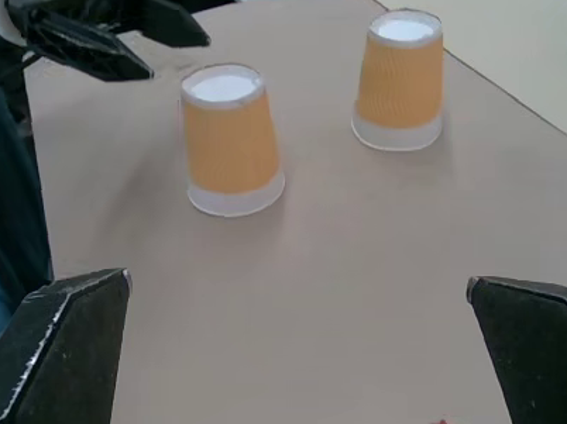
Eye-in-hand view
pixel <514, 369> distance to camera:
8.8 centimeters.
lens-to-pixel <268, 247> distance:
35.9 centimeters.
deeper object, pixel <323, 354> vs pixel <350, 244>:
Pixel <350, 244>.
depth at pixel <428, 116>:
43.2 centimeters.
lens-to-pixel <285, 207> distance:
38.8 centimeters.
